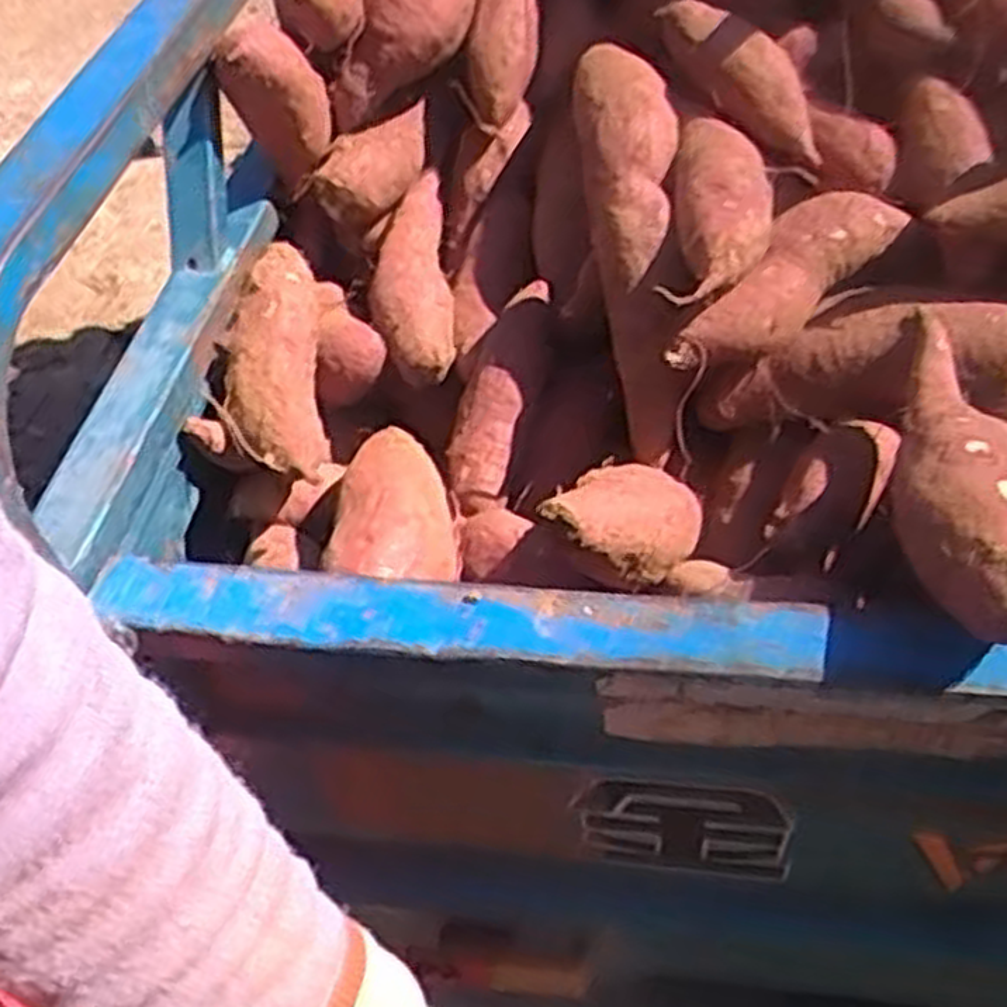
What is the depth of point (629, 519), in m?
0.507
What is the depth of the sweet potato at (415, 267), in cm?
66.6
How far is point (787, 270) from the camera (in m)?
0.543
